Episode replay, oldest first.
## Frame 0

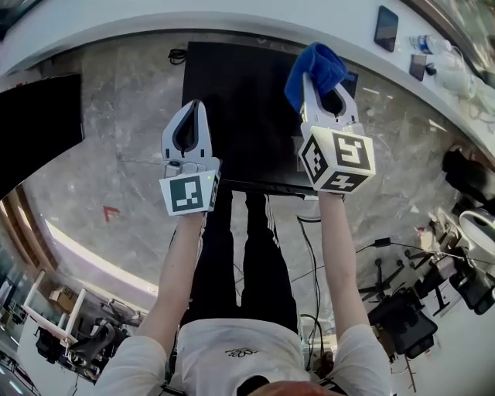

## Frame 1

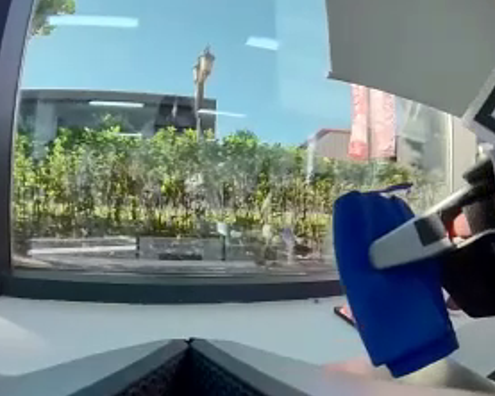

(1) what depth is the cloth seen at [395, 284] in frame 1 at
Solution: 8.4 in
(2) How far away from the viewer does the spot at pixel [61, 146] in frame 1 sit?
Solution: 23.5 in
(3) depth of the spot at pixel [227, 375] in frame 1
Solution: 3.1 in
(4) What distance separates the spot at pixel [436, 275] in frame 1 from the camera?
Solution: 8.1 in
